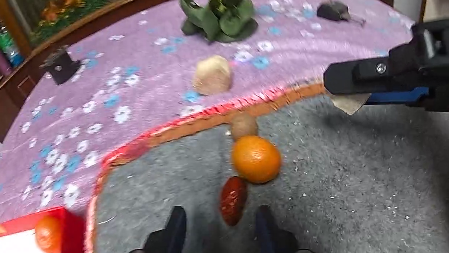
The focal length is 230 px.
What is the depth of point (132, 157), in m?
0.191
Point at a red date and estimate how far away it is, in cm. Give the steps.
Pixel: (234, 193)
Edges: (226, 223), (238, 177)
Apparent size = √((238 − 226)² + (223 − 177)²) = 48 px
Real size ≈ 3.1 cm
Depth = focal length × real size ÷ apparent size = 230 × 3.1 ÷ 48 = 14.9 cm
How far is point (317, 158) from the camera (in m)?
0.161
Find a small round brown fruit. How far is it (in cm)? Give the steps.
Pixel: (245, 124)
Edges: (230, 128), (256, 121)
Apparent size = √((256 − 230)² + (128 − 121)²) = 27 px
Real size ≈ 2.1 cm
Depth = focal length × real size ÷ apparent size = 230 × 2.1 ÷ 27 = 17.9 cm
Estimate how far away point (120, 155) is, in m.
0.197
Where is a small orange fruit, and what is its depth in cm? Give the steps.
Pixel: (255, 158)
Edges: (233, 148), (278, 171)
Apparent size = √((278 − 233)² + (171 − 148)²) = 51 px
Real size ≈ 3.3 cm
Depth = focal length × real size ÷ apparent size = 230 × 3.3 ÷ 51 = 14.9 cm
